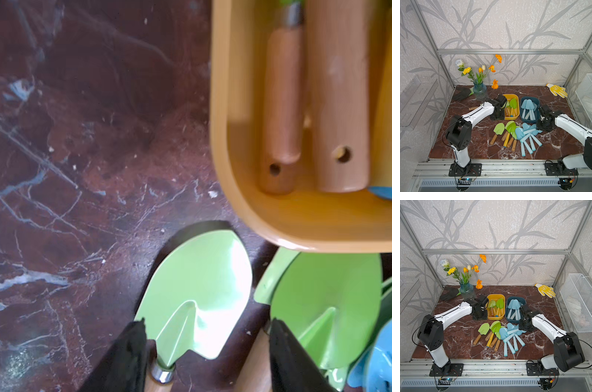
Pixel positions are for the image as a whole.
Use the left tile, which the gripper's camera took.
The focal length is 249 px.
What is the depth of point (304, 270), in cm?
17.3
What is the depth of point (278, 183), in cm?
14.2
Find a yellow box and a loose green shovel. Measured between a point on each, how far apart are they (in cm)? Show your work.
Yellow box: pixel (220, 87), depth ≈ 8.7 cm
Loose green shovel: pixel (199, 291), depth ≈ 17.6 cm
Offset across the image ≈ 10.1 cm
Depth offset = 17.6 - 8.7 = 8.9 cm
Total distance = √(offset across the image² + depth offset²) = √(10.1² + 8.9²) = 13.5 cm
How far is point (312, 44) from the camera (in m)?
0.106
